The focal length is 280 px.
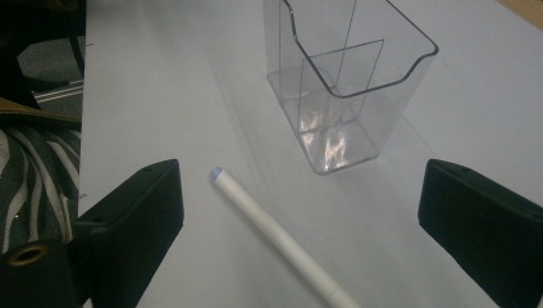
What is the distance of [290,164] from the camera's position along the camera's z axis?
0.750ft

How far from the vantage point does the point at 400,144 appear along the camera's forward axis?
0.240 meters

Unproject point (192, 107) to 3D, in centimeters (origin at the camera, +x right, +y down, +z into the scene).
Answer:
(-7.4, -4.4, 26.2)

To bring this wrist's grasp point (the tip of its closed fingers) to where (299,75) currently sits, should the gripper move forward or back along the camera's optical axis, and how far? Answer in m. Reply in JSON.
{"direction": "forward", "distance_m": 0.077}

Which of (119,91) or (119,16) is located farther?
(119,16)

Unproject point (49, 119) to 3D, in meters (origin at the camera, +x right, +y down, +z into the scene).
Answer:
(-0.259, -0.039, 0.322)

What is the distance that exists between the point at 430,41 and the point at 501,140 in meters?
0.152

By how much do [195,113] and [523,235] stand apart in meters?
0.240

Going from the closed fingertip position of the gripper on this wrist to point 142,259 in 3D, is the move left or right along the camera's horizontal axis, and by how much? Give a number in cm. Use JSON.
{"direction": "left", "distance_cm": 4.1}

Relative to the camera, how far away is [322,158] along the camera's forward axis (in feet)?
0.674

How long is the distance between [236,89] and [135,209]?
0.735 ft

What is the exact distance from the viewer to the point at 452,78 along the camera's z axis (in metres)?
0.284

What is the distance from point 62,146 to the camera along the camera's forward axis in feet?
1.004

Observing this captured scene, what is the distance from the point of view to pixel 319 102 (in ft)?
0.554

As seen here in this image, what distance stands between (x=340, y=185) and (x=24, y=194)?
256 millimetres

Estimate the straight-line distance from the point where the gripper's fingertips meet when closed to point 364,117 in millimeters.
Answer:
83

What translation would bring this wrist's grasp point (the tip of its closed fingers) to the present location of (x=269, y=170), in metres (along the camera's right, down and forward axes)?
(-0.010, 0.007, 0.113)

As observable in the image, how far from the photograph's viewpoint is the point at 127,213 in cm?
6.3

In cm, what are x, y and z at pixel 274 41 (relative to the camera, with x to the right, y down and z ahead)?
(0.3, -8.9, 22.0)

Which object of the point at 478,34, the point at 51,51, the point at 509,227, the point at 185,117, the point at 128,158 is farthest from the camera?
the point at 51,51

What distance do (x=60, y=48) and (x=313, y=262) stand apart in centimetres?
164.9

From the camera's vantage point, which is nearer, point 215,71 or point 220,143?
point 220,143

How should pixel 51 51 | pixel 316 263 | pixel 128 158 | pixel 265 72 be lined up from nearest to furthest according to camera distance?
pixel 316 263 < pixel 128 158 < pixel 265 72 < pixel 51 51

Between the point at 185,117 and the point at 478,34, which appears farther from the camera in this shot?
the point at 478,34

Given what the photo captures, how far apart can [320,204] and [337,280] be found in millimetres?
53

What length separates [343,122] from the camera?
0.171 m

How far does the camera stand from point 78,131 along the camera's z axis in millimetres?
359
